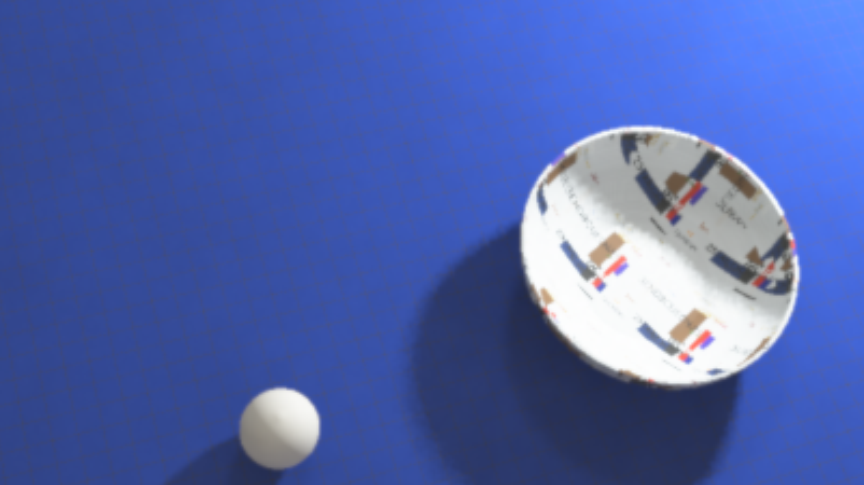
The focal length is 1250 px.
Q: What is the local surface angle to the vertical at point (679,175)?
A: 45 degrees
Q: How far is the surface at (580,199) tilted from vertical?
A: 55 degrees
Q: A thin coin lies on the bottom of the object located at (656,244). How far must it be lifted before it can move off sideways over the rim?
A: 42 mm
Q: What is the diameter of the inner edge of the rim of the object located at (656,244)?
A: 152 mm
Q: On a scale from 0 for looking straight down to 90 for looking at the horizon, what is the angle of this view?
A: 27 degrees
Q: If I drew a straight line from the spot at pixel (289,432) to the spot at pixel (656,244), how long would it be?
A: 246 mm
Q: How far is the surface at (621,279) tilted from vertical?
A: 90 degrees
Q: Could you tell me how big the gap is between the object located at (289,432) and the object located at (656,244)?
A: 128 mm
